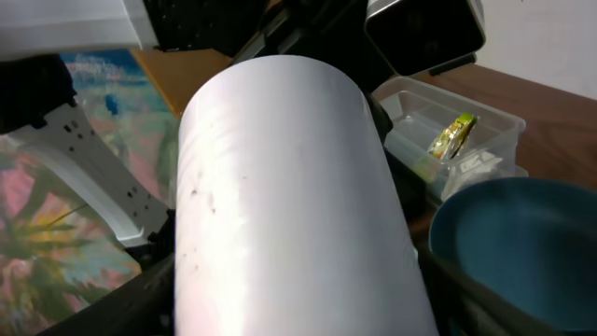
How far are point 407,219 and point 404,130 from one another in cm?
24.7

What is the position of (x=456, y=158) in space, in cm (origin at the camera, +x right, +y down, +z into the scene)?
(22.5, -1.2, 42.1)

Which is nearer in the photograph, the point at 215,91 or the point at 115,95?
the point at 215,91

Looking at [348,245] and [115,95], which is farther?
[115,95]

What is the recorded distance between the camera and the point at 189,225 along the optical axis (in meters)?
0.08

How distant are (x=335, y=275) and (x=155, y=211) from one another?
1.424 ft

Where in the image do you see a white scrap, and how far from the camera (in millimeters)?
(480, 162), 411 millimeters

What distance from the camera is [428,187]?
0.47 m

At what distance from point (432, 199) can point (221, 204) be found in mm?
464

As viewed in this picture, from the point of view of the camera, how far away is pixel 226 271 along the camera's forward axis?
0.06 meters

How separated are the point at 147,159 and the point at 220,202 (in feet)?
3.47

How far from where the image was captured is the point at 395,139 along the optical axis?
0.53 m

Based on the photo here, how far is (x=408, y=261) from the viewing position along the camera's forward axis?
0.07 meters

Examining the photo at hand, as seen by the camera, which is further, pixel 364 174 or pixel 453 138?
pixel 453 138

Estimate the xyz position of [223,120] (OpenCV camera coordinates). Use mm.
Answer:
(-20, -13, 84)

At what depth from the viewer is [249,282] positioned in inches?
2.39

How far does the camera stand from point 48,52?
247mm

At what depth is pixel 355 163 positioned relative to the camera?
0.08 meters
